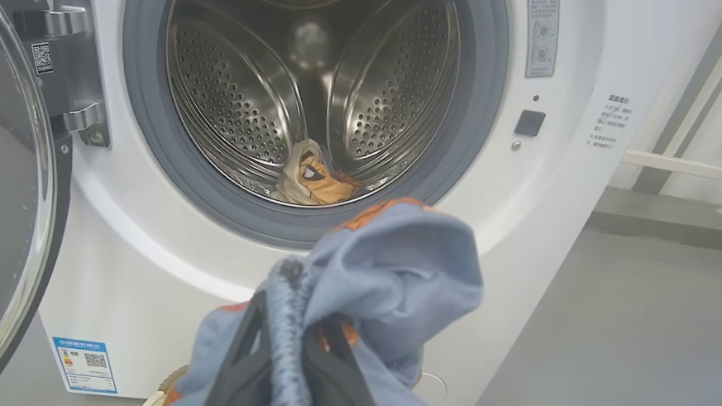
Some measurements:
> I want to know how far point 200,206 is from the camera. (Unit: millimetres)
~388 millimetres
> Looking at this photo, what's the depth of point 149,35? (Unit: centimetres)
~30.6 centimetres
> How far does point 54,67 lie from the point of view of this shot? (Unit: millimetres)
~266 millimetres
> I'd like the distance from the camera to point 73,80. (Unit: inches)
~11.3 inches
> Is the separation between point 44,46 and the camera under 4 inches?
No
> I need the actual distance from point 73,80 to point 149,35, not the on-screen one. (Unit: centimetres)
~6.9 centimetres
